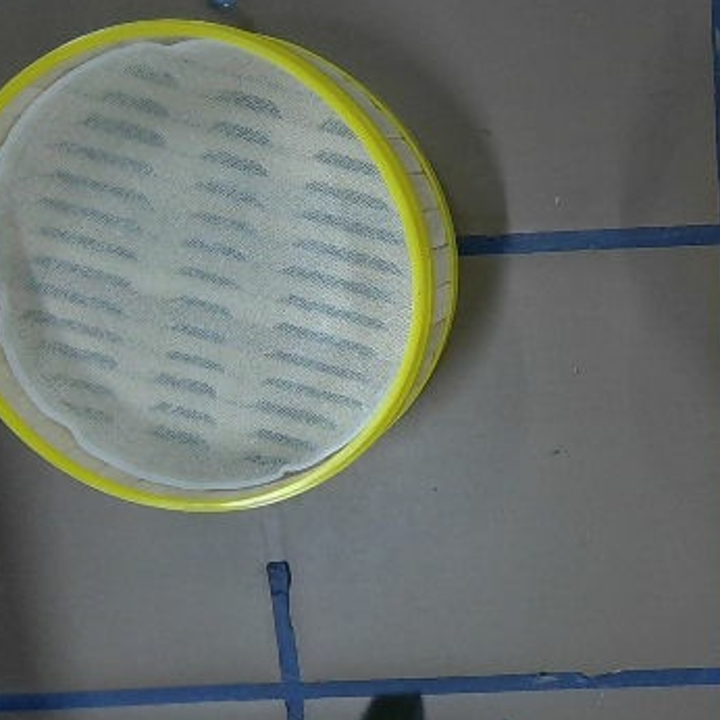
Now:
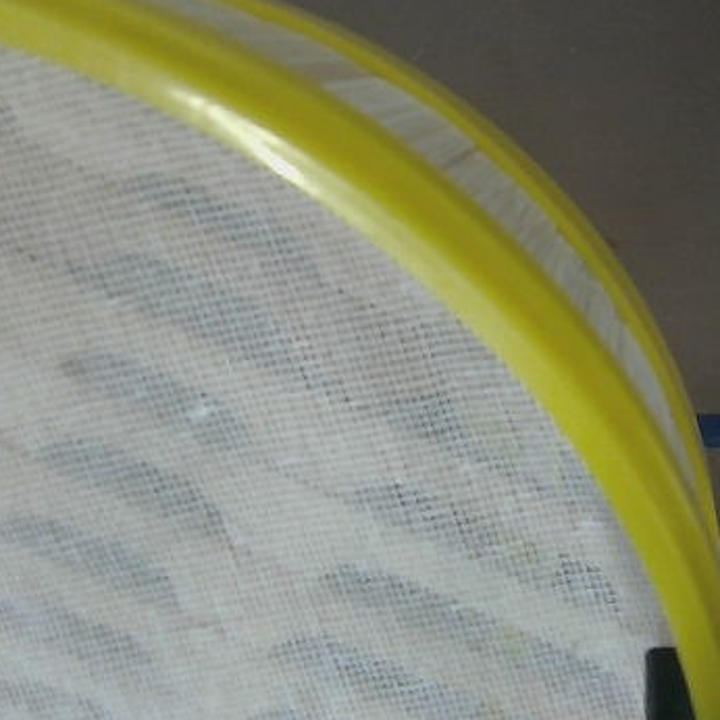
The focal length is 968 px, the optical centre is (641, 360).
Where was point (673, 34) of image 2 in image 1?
[520, 14]
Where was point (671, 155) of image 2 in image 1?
[520, 81]
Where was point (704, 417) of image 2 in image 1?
[540, 233]
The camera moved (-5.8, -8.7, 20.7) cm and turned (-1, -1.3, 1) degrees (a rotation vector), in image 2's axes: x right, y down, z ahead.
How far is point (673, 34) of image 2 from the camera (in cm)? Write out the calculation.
Same point in image 1: (520, 14)
Lens distortion: small
Without the rotation = (520, 14) rotated by (1, 1.3, -1) degrees = (535, -2)
Shift in x = 535 - 673 = -138 px
Pixels from centre = 535 - 641 = -106 px
Depth = (focal length * move right - pixels from centre * move ahead) / shift = (968 * (-5.8) - (-106) * 20.7) / (-138) = (-5614.4 - (-2194.2)) / (-138) = -3420.2 / (-138) = 24.8 cm
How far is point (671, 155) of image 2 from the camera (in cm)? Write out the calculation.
Same point in image 1: (520, 81)
Lens distortion: small
Without the rotation = (520, 81) rotated by (1, 1.3, -1) degrees = (537, 65)
Shift in x = 537 - 671 = -134 px
Pixels from centre = 537 - 641 = -104 px
Depth = (focal length * move right - pixels from centre * move ahead) / shift = (968 * (-5.8) - (-104) * 20.7) / (-134) = (-5614.4 - (-2152.8)) / (-134) = -3461.6 / (-134) = 25.8 cm
